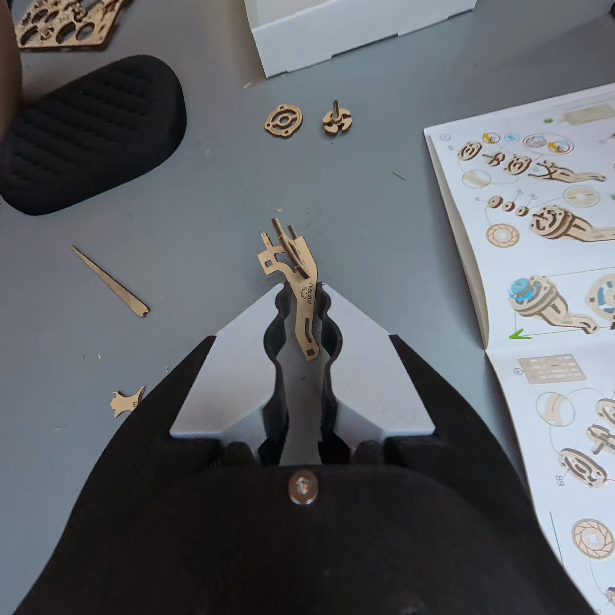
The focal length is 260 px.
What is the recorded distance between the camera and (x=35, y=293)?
0.213 meters

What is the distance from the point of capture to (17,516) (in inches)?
6.61

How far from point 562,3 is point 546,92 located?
0.080 metres

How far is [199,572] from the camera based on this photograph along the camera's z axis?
4.0 cm

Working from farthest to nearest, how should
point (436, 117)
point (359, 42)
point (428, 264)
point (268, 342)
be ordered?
point (359, 42) > point (436, 117) > point (428, 264) > point (268, 342)

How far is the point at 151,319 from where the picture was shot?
185mm

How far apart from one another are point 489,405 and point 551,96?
20.0cm

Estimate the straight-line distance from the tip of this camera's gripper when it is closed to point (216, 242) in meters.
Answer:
0.083

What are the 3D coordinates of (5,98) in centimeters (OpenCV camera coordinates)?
(-27.0, -18.7, 23.0)

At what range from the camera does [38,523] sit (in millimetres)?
164

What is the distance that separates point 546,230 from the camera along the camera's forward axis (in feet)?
0.432

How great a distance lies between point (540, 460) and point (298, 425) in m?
0.116

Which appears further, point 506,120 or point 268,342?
point 506,120

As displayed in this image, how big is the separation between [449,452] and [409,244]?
0.129m

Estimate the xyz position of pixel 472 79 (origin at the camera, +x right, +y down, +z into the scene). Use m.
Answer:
(0.117, -0.160, 0.182)

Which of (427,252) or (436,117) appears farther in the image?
(436,117)

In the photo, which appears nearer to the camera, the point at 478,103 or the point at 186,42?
the point at 478,103

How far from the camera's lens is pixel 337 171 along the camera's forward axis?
185mm

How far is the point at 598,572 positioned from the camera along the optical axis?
0.107 meters

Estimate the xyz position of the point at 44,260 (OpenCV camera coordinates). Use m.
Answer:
(-0.225, -0.040, 0.221)

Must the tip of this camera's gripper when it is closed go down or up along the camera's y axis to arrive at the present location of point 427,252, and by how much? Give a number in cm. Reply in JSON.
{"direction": "up", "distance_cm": 2.0}

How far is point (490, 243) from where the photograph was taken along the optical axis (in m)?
0.136

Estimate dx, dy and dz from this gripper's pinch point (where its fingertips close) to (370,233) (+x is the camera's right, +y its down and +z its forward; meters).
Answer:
(0.043, -0.035, 0.016)

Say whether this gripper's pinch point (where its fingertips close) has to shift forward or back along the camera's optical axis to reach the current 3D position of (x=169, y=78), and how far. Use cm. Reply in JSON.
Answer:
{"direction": "forward", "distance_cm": 7.3}

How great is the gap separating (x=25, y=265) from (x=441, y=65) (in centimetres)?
37.2

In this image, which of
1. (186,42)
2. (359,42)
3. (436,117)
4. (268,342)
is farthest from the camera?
(186,42)

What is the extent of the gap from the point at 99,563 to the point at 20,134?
0.368 m
